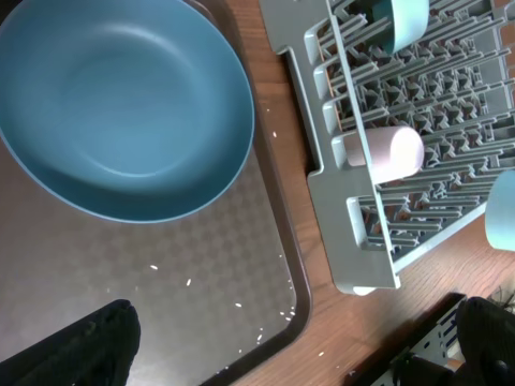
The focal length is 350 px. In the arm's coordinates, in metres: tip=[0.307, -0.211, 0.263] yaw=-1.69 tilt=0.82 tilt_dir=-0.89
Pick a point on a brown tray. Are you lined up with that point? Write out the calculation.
Brown tray: at (46, 262)
Where the gripper would land, going straight down: (113, 253)
Offset right in the image: about -0.049 m
Offset up in the image: about -0.005 m
Image right, in the arm's axes = (cos(yaw), sin(yaw)) = (cos(-1.69), sin(-1.69)) = (-0.119, -0.993)
Image up, in the arm's axes = (-sin(yaw), cos(yaw)) = (0.993, -0.119)
Move = offset right * image right + offset up * image up = -0.049 * (-0.119, -0.993) + (-0.005) * (0.993, -0.119) = (0.001, 0.049) m
Target = tip + move = (0.307, -0.211) + (0.001, 0.049) = (0.308, -0.162) m
Length of the move = sqrt(0.001^2 + 0.049^2) = 0.049 m
Lined up (within 0.02 m)? 0.049 >= 0.02, so no
